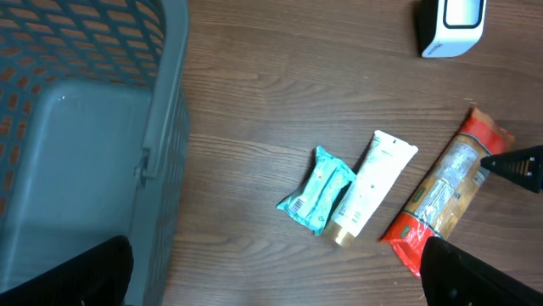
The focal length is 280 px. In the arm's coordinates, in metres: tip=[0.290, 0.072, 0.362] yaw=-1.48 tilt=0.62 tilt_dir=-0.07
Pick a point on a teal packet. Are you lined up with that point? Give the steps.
Teal packet: pixel (306, 205)
Spot straight below the gripper: (246, 207)
Gap right in the image: about 0.096 m
Gap up in the image: about 0.004 m
Image right, in the arm's axes = (cos(yaw), sin(yaw)) = (cos(-1.48), sin(-1.48)) = (0.091, -0.996)
Image up, in the arm's axes = (-sin(yaw), cos(yaw)) = (0.996, 0.091)
Move = gap right * image right + gap up * image up = 0.096 * (0.091, -0.996) + 0.004 * (0.996, 0.091) = (0.013, -0.095) m
Goal = tip + move = (0.290, 0.072) + (0.013, -0.095) = (0.303, -0.023) m
Length of the move = sqrt(0.013^2 + (-0.095)^2) = 0.096 m
Lined up (within 0.02 m)? 0.096 >= 0.02, so no
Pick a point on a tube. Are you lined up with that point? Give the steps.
Tube: pixel (391, 153)
Spot straight below the gripper: (246, 207)
Gap right in the image: about 0.239 m
Gap up in the image: about 0.091 m
Image right, in the arm's axes = (cos(yaw), sin(yaw)) = (cos(-1.48), sin(-1.48)) = (0.091, -0.996)
Image up, in the arm's axes = (-sin(yaw), cos(yaw)) = (0.996, 0.091)
Move = gap right * image right + gap up * image up = 0.239 * (0.091, -0.996) + 0.091 * (0.996, 0.091) = (0.112, -0.230) m
Goal = tip + move = (0.290, 0.072) + (0.112, -0.230) = (0.402, -0.158) m
Length of the move = sqrt(0.112^2 + (-0.230)^2) = 0.256 m
Lined up (within 0.02 m)? 0.256 >= 0.02, so no
